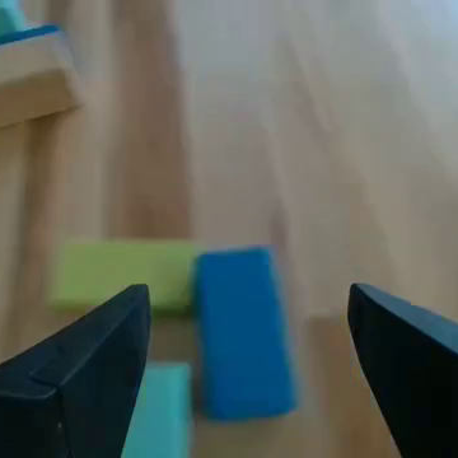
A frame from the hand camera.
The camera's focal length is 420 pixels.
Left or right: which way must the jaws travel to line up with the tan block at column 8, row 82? Left.
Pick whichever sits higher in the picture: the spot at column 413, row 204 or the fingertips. The spot at column 413, row 204.
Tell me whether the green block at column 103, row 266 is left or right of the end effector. Left.
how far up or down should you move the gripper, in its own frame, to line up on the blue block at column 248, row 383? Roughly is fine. 43 mm down.
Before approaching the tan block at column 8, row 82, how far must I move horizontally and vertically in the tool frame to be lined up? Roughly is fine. 116 mm to the left and 52 mm up.
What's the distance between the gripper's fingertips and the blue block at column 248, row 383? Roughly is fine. 46 mm.
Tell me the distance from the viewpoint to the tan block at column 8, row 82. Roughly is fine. 208 mm.
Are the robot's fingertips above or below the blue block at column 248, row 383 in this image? Above.
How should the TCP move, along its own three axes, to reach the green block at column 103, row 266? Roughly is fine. 59 mm to the left, 21 mm down and 64 mm forward.
